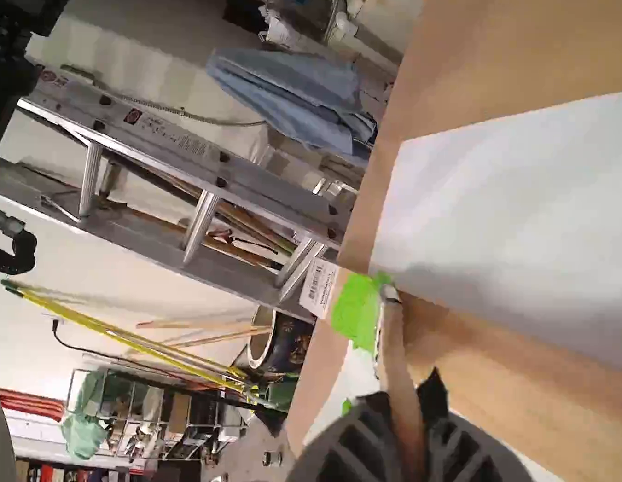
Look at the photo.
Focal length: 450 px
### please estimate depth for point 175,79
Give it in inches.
54.7

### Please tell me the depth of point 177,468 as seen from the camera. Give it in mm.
3613

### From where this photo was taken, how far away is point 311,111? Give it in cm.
112.4

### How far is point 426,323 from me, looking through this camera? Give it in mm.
201

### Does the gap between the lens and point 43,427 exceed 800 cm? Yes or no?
no

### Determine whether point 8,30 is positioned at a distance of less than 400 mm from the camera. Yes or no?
yes

